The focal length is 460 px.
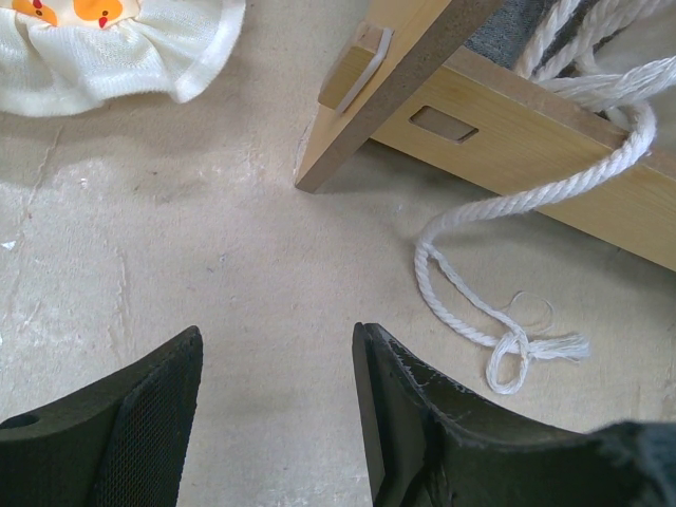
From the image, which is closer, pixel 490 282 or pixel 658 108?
pixel 658 108

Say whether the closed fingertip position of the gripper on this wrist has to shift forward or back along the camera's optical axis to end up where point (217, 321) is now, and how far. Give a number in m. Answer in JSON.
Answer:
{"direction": "forward", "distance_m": 0.045}

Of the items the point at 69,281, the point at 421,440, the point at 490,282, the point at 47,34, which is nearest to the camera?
the point at 421,440

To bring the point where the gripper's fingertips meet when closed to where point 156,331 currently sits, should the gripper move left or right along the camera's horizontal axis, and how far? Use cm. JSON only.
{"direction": "left", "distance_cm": 5.8}

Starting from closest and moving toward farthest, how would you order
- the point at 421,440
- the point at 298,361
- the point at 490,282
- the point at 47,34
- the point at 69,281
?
the point at 421,440 → the point at 47,34 → the point at 69,281 → the point at 298,361 → the point at 490,282

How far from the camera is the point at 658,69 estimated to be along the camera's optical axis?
0.14 m

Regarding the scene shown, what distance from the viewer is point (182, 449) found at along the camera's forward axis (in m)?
0.12

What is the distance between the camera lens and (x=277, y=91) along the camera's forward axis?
8.70 inches

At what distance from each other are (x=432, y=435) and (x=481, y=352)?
0.17 meters

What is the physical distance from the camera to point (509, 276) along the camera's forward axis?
9.77 inches

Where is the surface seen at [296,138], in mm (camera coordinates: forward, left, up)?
(220, 21, 56)

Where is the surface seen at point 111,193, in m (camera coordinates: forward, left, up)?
(0.186, 0.096, 0.025)

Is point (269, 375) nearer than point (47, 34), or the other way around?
point (47, 34)

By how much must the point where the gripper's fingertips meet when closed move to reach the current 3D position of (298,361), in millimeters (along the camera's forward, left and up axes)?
(55, 0, -23)

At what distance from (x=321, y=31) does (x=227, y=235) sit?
0.12m

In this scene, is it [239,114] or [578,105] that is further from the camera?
[239,114]

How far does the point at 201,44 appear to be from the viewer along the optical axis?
0.16 metres

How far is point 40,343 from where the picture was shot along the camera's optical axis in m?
0.17

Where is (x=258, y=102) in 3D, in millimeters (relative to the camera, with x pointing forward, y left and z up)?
(216, 39, 72)

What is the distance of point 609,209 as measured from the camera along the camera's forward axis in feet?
0.59

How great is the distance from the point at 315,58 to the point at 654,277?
23.8 cm

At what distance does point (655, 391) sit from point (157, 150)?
0.30 m

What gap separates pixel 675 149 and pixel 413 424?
0.14 meters

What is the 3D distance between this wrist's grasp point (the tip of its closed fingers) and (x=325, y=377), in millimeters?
66

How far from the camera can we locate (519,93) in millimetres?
137

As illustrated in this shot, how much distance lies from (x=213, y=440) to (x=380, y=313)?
94 mm

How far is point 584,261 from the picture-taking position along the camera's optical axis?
0.879 feet
